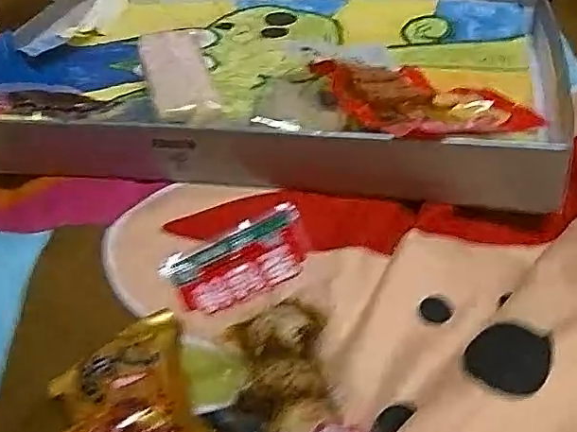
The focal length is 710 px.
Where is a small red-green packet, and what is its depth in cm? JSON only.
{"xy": [244, 260], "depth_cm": 31.1}
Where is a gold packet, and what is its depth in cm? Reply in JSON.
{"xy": [131, 411], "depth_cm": 25.2}
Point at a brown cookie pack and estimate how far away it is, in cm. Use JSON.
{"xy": [287, 364], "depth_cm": 26.9}
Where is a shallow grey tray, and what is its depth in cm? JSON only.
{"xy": [287, 161], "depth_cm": 31.7}
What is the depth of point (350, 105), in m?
0.346
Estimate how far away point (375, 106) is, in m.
0.342
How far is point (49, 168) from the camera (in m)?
0.338
